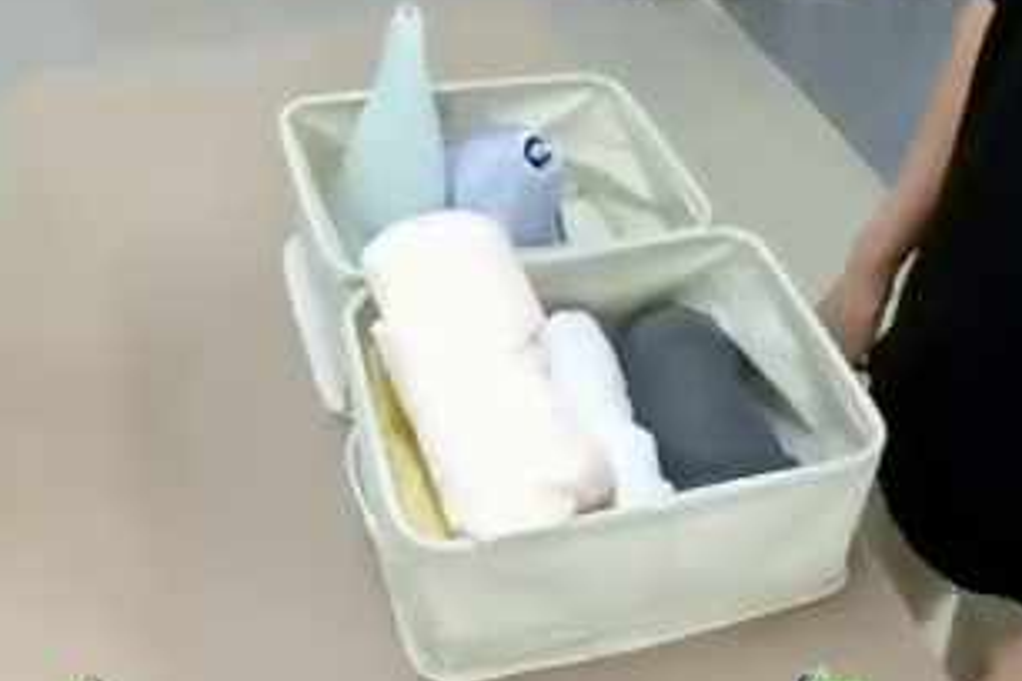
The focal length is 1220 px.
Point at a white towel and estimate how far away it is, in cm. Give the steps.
Position in the image: (459, 335)
Endpoints: (407, 405), (542, 347)
Apparent size = √((542 - 407)² + (405 - 347)²) = 147 px
Real size ≈ 8.1 cm
Distance = focal length × real size / apparent size = 1220 × 8.1 / 147 = 67.2 cm
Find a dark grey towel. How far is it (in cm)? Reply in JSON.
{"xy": [689, 378], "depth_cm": 77.4}
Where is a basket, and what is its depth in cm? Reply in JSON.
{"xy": [616, 579], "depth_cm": 65.1}
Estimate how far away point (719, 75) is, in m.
2.91
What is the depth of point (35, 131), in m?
1.14
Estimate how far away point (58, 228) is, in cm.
102.4
